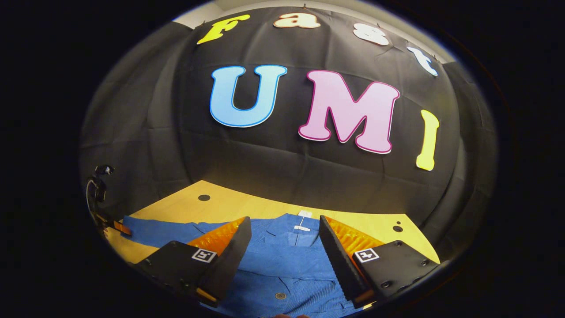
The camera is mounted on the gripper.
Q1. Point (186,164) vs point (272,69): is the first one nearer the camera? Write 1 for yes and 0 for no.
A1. 0

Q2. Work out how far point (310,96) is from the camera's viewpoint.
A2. Around 46.4 centimeters

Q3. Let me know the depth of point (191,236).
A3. Around 30.0 centimeters

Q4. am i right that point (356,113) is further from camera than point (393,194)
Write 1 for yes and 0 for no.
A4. 0

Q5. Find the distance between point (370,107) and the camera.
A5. Around 41.8 centimeters

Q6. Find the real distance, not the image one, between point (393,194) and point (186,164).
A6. Around 109.6 centimeters

